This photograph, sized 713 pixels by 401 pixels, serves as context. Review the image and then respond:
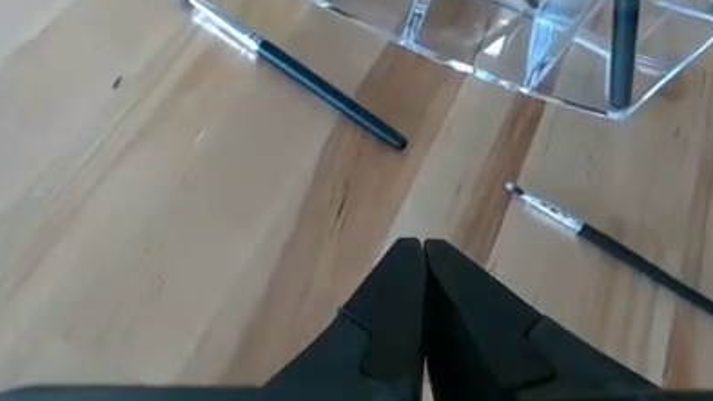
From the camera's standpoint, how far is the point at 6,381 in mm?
201

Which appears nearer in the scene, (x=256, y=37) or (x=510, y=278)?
(x=510, y=278)

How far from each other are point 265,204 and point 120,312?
69mm

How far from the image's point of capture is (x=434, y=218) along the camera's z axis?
26.0 centimetres

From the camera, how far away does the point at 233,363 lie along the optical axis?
21.7 centimetres

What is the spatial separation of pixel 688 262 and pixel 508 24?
0.510 feet

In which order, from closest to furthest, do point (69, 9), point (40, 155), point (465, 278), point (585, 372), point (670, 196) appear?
point (585, 372)
point (465, 278)
point (40, 155)
point (69, 9)
point (670, 196)

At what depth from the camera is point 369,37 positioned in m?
0.299

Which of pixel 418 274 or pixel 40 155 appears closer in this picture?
pixel 418 274

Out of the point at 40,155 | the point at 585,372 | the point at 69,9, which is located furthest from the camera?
the point at 69,9

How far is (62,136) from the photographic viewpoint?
0.793 ft

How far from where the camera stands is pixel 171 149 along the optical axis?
0.817 feet

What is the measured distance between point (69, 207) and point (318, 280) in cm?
10.0

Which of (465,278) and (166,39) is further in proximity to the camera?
(166,39)

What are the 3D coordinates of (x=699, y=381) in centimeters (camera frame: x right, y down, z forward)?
(14.8, 7.8, 25.1)

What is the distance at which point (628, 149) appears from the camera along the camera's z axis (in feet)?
0.987

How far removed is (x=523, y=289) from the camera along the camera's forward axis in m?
0.254

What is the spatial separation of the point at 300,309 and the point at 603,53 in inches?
9.00

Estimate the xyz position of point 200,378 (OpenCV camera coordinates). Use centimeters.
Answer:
(-5.5, 6.3, 21.3)

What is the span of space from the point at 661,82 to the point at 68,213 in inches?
12.09

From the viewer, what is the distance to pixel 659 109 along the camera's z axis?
0.318 meters

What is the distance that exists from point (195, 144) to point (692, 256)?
0.782ft

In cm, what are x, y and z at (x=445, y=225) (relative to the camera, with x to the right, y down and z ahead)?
(3.9, 1.1, 26.0)
